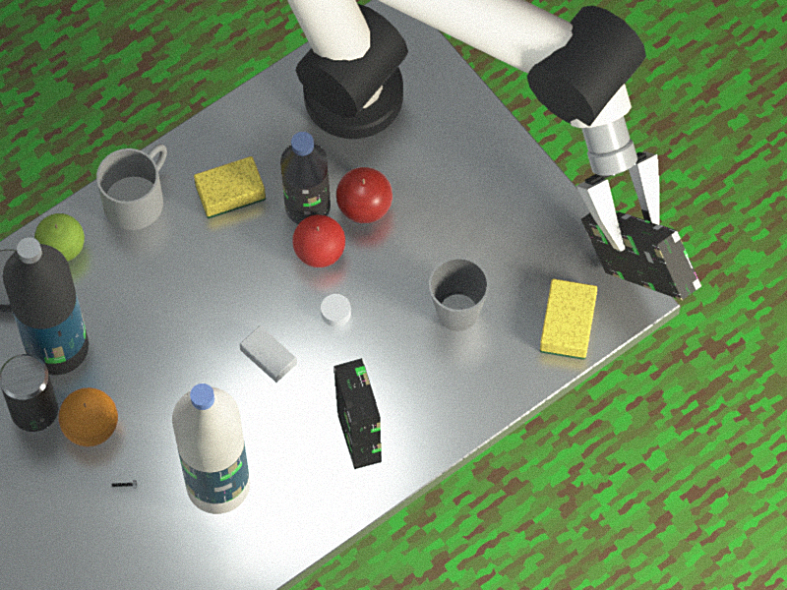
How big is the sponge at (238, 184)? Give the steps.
Actual size: about 8.9 cm
Edges: (200, 197), (259, 177)
Size in the image = sqrt((259 - 200)^2 + (197 - 177)^2) = 62 px
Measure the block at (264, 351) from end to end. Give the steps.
Actual size: about 7.8 cm
Edges: (247, 335), (288, 372)
Size in the image = sqrt((288 - 247)^2 + (372 - 335)^2) = 55 px
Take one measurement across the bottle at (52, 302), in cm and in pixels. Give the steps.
Actual size: about 8.7 cm
Edges: (13, 315), (76, 295)
Size in the image = sqrt((76 - 13)^2 + (315 - 295)^2) = 66 px
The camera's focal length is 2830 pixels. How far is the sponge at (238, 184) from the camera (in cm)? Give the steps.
Depth = focal length * actual size / size in the image = 2830 * 8.9 / 62 = 406.2 cm
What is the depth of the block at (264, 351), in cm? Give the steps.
Depth = focal length * actual size / size in the image = 2830 * 7.8 / 55 = 401.3 cm
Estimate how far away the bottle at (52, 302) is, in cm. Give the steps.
Depth = focal length * actual size / size in the image = 2830 * 8.7 / 66 = 373.0 cm
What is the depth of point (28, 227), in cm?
399.7
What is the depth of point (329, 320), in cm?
391.3
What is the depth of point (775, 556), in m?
4.715
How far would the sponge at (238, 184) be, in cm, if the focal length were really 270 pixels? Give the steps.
Depth = focal length * actual size / size in the image = 270 * 8.9 / 62 = 38.8 cm
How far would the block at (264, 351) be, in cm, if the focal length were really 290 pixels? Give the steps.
Depth = focal length * actual size / size in the image = 290 * 7.8 / 55 = 41.1 cm
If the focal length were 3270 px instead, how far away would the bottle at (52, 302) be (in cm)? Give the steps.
Depth = focal length * actual size / size in the image = 3270 * 8.7 / 66 = 431.0 cm
